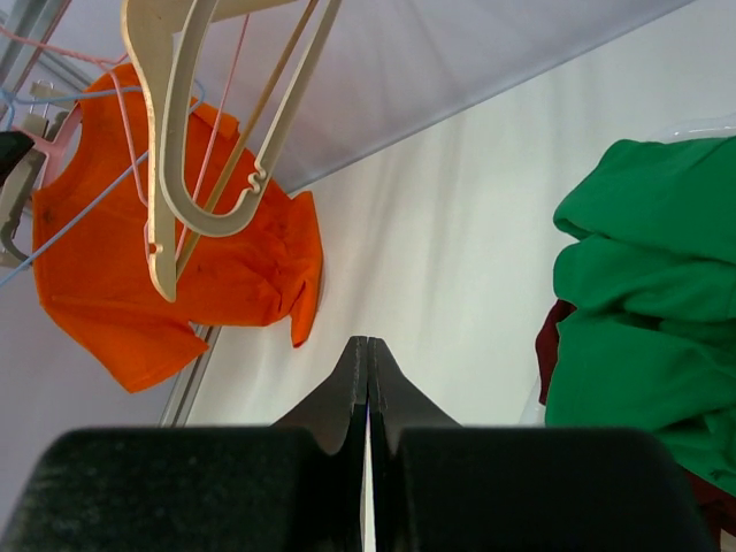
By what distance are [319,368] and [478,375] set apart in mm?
269

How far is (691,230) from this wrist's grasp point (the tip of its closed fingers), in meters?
0.169

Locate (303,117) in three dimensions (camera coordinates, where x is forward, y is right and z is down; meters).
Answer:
(0.895, -0.139, -0.325)

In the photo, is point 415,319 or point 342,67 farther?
point 342,67

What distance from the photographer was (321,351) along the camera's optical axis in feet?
2.292

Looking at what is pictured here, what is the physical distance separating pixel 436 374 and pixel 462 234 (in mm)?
203

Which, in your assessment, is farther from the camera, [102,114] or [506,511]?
[102,114]

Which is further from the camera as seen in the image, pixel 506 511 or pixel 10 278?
pixel 10 278

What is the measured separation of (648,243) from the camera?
0.747 ft

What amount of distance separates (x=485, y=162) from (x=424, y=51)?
22.0 cm

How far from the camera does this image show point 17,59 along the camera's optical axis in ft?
1.535

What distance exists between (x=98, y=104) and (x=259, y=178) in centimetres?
43.7

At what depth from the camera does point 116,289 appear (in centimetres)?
59.6

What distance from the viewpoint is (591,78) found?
0.617 metres

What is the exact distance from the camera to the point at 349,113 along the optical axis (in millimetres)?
866

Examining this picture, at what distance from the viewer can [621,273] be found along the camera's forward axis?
24.3 cm

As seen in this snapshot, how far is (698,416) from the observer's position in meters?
0.214

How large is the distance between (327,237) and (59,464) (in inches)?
32.45

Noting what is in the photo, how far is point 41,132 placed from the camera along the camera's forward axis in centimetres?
59.6

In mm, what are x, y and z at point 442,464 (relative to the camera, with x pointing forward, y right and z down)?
(32, 5, 13)

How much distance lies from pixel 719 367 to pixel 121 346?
62.1 cm

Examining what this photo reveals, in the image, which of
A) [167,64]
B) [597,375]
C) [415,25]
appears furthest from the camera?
[415,25]

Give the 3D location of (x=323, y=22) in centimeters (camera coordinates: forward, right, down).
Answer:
(45.3, -5.0, -26.2)

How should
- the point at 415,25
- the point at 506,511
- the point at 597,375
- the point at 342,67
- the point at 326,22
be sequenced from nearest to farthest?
the point at 506,511 → the point at 597,375 → the point at 326,22 → the point at 415,25 → the point at 342,67

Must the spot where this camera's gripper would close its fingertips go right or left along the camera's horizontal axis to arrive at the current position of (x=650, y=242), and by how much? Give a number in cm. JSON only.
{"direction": "right", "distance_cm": 14.3}

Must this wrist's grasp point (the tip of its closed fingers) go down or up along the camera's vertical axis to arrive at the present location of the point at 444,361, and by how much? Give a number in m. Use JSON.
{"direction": "down", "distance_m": 0.078}

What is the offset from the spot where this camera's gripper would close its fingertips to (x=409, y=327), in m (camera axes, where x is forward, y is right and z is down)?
(0.459, 0.052, 0.043)
